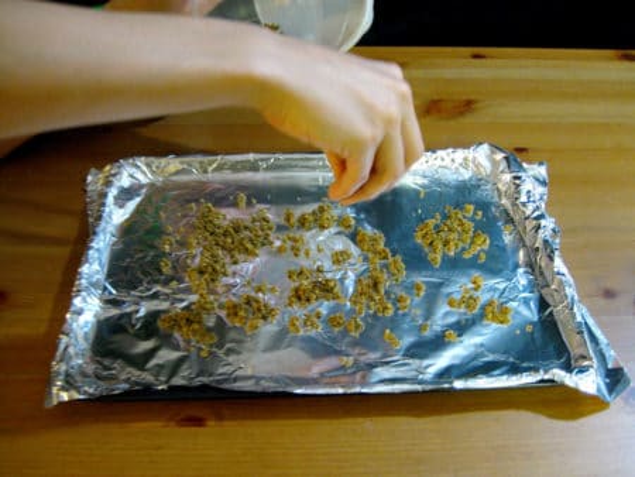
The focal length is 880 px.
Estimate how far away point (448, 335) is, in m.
0.64
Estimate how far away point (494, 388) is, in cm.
60.9
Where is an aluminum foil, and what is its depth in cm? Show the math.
Position in the image: (330, 356)
Edge pixels: (76, 284), (572, 288)
Apparent span = sqrt((572 - 76)**2 + (288 - 284)**2) = 496 px
Real span ~ 37.0 cm
Distance = focal length * real span / apparent span = 880 * 37.0 / 496 = 65.6 cm
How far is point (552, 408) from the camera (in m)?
0.61
